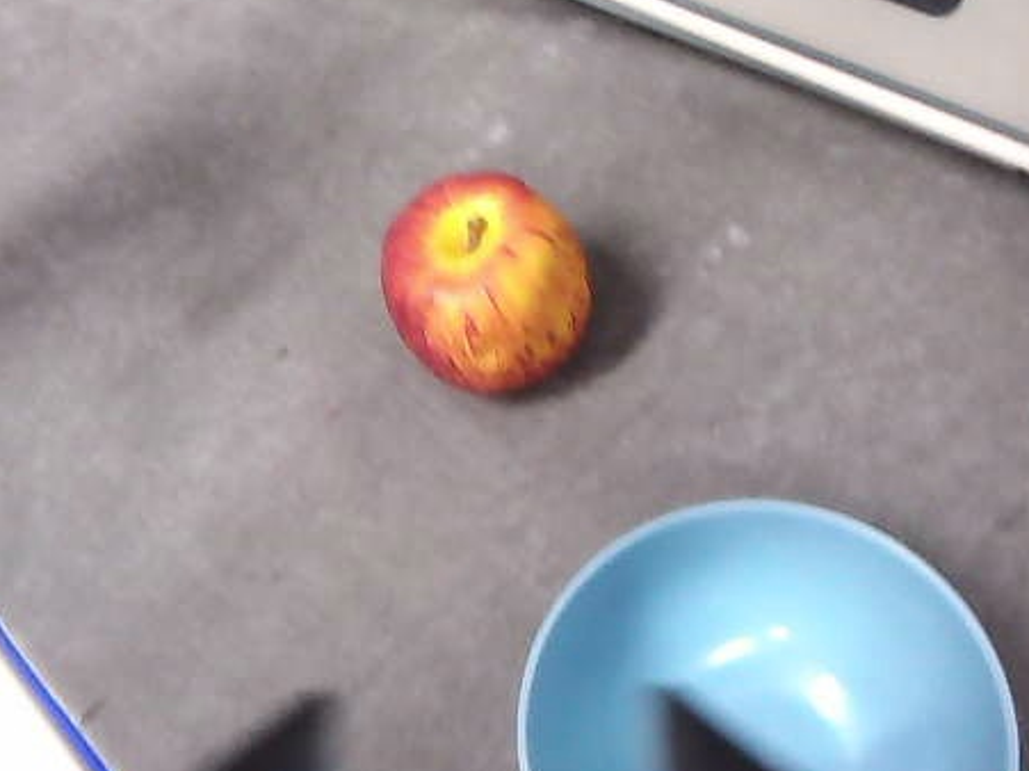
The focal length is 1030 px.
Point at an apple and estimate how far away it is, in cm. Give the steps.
Location: (487, 281)
Edge pixels: (408, 205), (564, 361)
Apparent size = √((564 − 408)² + (361 − 205)²) = 221 px
True size ≈ 7.8 cm
Depth = focal length × true size ÷ apparent size = 1030 × 7.8 ÷ 221 = 36.4 cm
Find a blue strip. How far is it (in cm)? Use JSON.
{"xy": [17, 660], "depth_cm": 39.3}
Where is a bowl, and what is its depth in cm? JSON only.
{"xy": [767, 728], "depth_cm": 30.7}
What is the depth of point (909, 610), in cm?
27.5
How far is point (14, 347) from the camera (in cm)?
47.6
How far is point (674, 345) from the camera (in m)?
0.379
